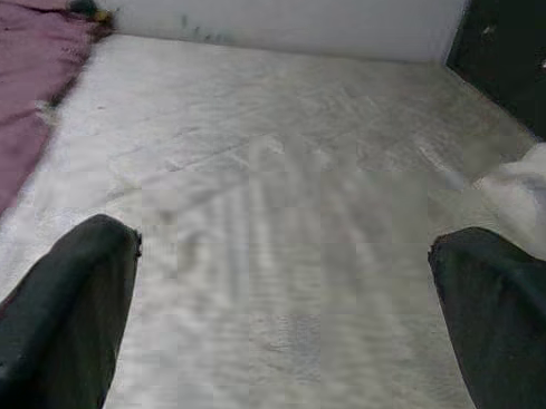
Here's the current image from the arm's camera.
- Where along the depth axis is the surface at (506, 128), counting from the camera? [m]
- Its depth is about 1.196 m.
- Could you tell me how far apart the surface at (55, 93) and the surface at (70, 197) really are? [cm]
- I'd say 34.8 cm.
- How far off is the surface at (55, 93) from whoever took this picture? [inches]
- Depth: 36.3 in.
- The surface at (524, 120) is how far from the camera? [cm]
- Around 120.3 cm.
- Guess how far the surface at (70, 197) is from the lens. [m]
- Its depth is about 0.691 m.
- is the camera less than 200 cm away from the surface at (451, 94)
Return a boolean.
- True
